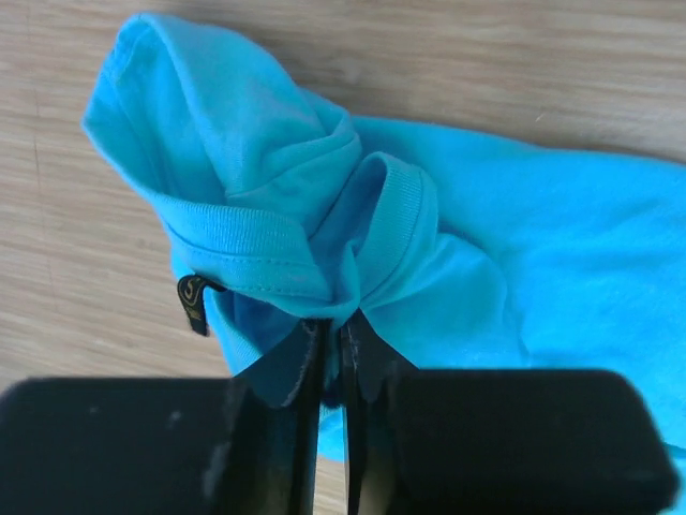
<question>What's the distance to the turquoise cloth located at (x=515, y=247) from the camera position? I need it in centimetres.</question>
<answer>15.5</answer>
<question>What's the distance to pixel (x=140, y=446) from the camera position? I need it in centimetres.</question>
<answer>3.1</answer>
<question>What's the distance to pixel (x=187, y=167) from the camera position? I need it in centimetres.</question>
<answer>14.7</answer>
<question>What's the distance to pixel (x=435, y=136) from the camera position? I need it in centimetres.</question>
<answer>15.1</answer>
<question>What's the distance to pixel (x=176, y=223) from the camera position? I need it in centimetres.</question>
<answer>13.0</answer>
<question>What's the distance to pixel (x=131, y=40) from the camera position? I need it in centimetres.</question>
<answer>14.2</answer>
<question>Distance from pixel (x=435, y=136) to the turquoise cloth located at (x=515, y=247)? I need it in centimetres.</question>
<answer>5.0</answer>
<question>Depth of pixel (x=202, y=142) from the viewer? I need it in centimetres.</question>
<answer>13.5</answer>
